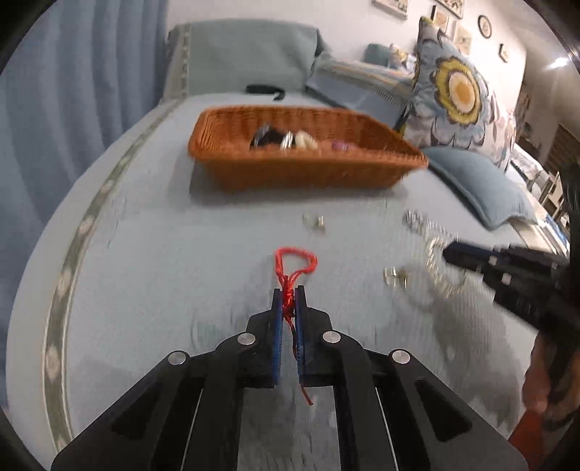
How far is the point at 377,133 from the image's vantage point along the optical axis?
0.32 m

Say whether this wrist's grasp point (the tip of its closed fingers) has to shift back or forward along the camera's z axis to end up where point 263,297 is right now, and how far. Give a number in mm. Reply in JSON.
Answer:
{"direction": "forward", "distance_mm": 26}

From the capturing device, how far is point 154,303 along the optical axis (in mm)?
140

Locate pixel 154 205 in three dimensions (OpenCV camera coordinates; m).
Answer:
(-0.151, -0.038, 0.215)

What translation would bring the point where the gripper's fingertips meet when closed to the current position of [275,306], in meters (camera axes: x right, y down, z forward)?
(-0.007, -0.003, -0.027)

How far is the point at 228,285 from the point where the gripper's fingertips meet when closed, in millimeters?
54

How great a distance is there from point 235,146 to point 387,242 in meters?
0.25

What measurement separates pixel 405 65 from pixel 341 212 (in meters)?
1.35

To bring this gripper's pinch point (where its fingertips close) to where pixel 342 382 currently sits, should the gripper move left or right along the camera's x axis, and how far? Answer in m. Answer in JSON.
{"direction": "right", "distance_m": 0.017}

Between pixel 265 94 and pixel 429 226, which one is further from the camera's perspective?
pixel 265 94

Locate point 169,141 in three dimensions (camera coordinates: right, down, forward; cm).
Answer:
(-22.9, -18.7, 34.9)

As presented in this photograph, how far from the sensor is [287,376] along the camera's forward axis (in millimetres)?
121

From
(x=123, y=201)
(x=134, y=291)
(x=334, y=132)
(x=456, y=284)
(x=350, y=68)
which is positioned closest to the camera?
(x=134, y=291)

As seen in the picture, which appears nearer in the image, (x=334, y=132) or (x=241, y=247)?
(x=241, y=247)

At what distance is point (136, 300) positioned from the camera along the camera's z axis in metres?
0.14

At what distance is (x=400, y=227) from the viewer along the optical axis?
230 mm

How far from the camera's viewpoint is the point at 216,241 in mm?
188

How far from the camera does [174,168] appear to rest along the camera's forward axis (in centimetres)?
27.4

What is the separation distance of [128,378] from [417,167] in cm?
34.5

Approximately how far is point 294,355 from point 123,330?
12.6cm

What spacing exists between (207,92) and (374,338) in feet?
3.87

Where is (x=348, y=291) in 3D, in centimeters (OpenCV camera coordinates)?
(4.6, 4.0, 16.8)

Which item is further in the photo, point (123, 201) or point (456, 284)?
point (123, 201)

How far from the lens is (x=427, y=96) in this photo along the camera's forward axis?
366mm

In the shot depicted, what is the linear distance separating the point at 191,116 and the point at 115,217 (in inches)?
16.84

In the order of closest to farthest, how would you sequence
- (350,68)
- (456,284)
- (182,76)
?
(456,284) → (350,68) → (182,76)

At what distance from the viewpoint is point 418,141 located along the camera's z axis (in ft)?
1.43
